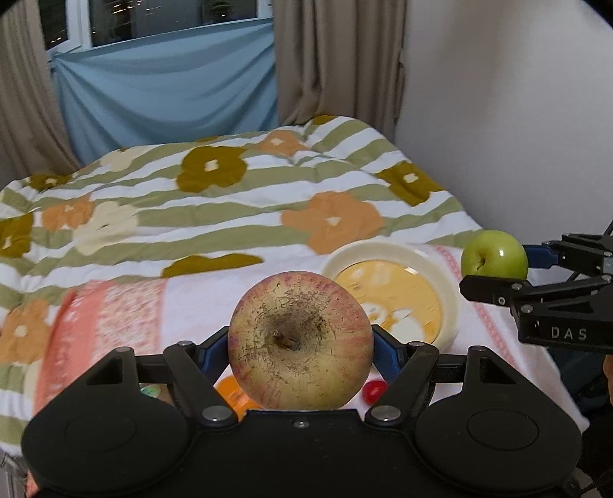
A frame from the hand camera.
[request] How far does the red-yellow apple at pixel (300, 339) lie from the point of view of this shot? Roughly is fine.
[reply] I'd say 12 cm.
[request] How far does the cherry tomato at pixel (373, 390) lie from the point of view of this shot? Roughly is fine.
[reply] I'd say 27 cm.
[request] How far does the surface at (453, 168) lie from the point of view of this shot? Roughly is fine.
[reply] I'd say 105 cm.
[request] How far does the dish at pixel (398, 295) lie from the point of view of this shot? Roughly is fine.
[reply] I'd say 38 cm.
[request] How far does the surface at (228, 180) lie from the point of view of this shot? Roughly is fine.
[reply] I'd say 86 cm.
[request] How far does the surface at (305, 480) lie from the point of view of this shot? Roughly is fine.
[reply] I'd say 4 cm.
